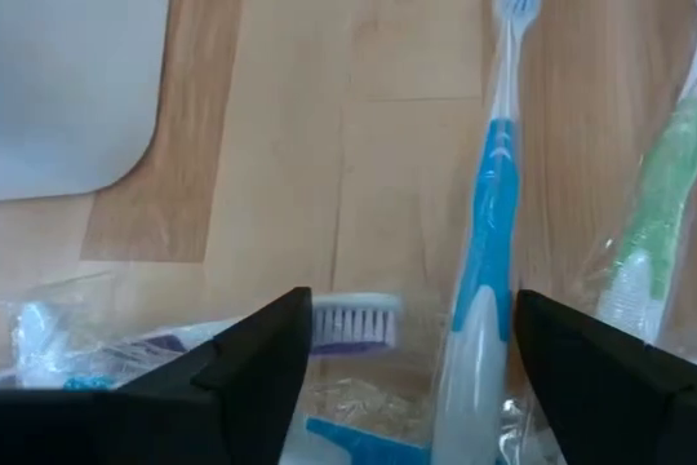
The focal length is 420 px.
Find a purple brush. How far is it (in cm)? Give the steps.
Position in the image: (343, 320)
Edge pixels: (356, 293), (356, 353)
Apparent size = 353 - 293 = 60 px
Actual size ≈ 1.7 cm
Depth = focal length * actual size / apparent size = 420 * 1.7 / 60 = 11.9 cm
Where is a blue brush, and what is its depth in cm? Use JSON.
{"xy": [491, 246], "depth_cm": 11.3}
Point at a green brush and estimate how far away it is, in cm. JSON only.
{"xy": [661, 206], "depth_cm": 11.6}
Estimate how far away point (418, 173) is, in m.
0.129
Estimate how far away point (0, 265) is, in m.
0.146
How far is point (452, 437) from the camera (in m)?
0.103
